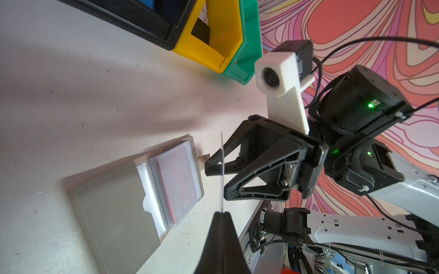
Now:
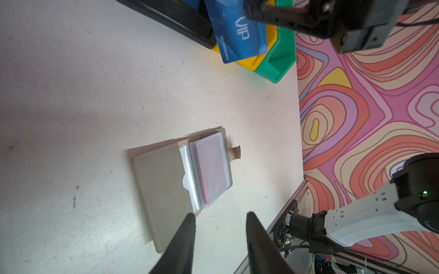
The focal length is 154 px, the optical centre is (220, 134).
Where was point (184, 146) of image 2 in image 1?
[143, 164]
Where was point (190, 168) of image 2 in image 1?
[152, 188]
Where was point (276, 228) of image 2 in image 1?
[251, 229]
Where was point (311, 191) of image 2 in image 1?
hidden
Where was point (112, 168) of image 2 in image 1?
[38, 207]
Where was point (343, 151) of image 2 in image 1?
hidden
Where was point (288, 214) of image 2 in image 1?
[262, 212]
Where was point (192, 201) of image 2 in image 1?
[156, 224]
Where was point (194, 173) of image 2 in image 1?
[158, 192]
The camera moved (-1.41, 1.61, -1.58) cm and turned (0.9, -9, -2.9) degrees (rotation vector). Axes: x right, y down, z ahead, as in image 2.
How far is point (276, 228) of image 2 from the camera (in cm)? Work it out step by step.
Match in image 1: (251, 229)
Lens distortion: small, but non-square pixels can throw off triangulation
Estimated depth ~ 42.7 cm
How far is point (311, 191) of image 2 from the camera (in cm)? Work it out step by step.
Match in image 1: hidden, so can't triangulate
Estimated depth ~ 72.2 cm
